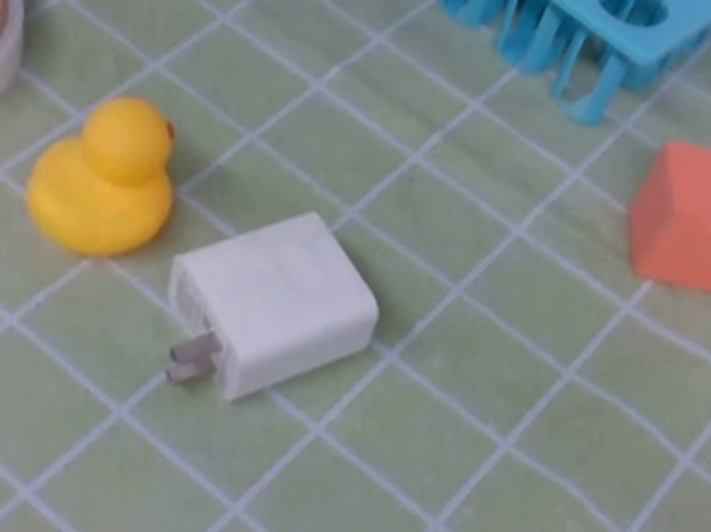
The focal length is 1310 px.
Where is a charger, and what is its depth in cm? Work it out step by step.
Pixel: (275, 304)
Edges: (192, 333), (357, 269)
Apparent size = √((357 − 192)² + (333 − 269)²) = 177 px
True size ≈ 5.7 cm
Distance = focal length × true size / apparent size = 1310 × 5.7 / 177 = 42.2 cm
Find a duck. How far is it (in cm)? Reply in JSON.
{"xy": [105, 179], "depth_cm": 43.6}
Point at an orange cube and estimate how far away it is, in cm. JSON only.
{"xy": [699, 214], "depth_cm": 46.2}
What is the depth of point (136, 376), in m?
0.424
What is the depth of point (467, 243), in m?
0.483
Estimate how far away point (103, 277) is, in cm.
44.3
